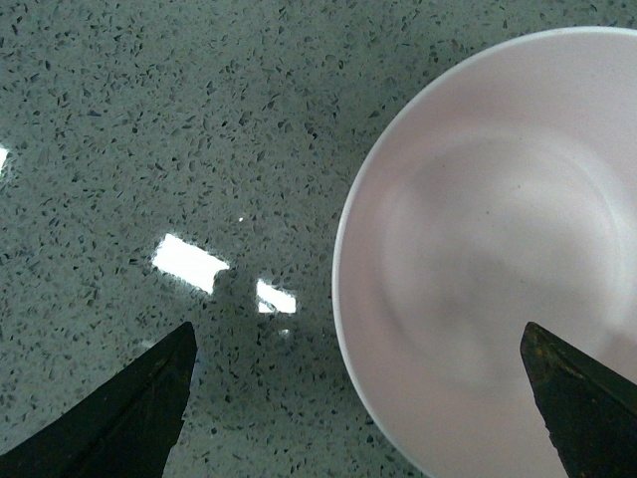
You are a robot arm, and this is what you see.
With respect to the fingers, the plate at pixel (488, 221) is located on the right.
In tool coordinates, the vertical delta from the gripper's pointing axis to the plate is 0.9 cm up.
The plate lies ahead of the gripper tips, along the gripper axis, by 4.6 cm.
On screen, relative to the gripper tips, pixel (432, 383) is lower.
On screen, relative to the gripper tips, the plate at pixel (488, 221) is higher.
